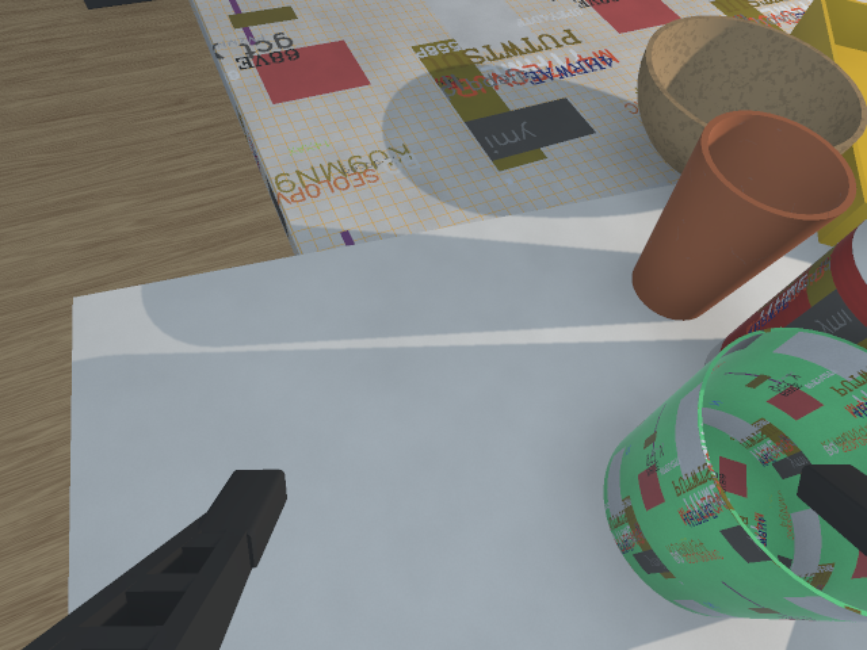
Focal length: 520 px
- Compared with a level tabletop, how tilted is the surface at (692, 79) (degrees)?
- 53 degrees
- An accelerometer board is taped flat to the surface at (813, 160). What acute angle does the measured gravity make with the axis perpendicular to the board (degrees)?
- 84 degrees
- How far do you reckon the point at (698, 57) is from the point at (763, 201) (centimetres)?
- 16 centimeters
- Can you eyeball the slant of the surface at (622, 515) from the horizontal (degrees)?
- 88 degrees
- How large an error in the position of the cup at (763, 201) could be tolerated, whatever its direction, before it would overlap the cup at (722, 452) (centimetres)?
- 5 centimeters
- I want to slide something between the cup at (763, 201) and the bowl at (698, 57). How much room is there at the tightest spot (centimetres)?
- 3 centimeters
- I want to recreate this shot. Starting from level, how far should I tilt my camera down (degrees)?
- 59 degrees
